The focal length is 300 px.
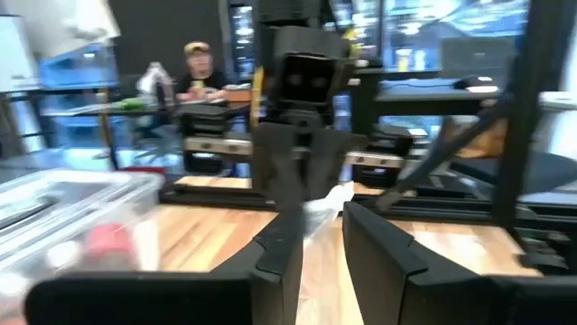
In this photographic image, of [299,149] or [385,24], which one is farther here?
[385,24]

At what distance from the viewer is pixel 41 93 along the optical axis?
3585mm

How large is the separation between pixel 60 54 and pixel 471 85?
13.479ft

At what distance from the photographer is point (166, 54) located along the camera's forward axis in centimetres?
321.1

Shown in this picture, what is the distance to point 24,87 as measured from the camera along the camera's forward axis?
132.05 inches

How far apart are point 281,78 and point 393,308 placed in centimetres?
18.2

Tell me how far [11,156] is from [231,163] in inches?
176.24

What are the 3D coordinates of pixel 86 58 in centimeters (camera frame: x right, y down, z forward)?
(-233.0, -118.9, 339.2)

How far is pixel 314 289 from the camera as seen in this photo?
0.416 metres

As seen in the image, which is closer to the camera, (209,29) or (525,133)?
(525,133)

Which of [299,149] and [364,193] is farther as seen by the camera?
[364,193]

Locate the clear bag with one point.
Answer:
[329, 204]

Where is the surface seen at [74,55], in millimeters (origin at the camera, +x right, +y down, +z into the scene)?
(-2476, -1236, 3406)

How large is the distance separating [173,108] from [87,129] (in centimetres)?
242.8

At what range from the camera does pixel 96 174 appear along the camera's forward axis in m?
0.416

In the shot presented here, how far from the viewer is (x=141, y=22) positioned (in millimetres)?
3172

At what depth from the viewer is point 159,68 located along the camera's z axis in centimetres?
312.7

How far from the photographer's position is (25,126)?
352.4cm
